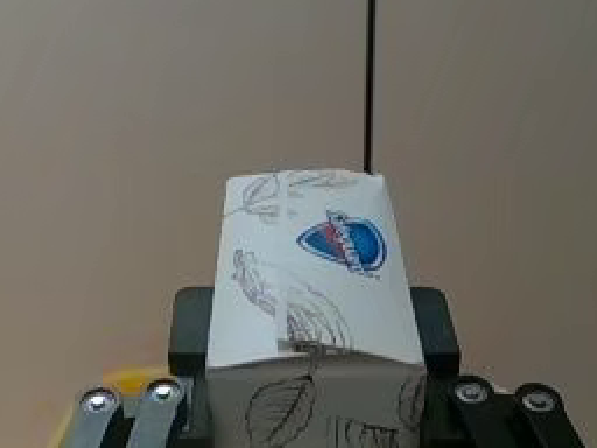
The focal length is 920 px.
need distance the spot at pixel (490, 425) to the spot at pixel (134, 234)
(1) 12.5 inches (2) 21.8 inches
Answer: (1) 12.5 inches
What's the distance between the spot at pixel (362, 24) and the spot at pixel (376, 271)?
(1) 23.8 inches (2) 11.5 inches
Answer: (2) 11.5 inches
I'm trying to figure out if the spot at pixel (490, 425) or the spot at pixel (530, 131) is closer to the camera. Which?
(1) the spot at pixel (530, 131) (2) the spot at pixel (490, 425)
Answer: (2) the spot at pixel (490, 425)
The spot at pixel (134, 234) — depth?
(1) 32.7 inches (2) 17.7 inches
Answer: (2) 17.7 inches
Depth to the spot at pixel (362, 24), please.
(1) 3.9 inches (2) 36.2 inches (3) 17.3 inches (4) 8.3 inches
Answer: (3) 17.3 inches
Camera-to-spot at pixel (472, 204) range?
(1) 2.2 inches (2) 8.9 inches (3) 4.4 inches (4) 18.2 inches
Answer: (4) 18.2 inches
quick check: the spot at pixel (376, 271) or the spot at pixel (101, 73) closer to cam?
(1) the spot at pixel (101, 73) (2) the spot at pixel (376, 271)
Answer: (2) the spot at pixel (376, 271)
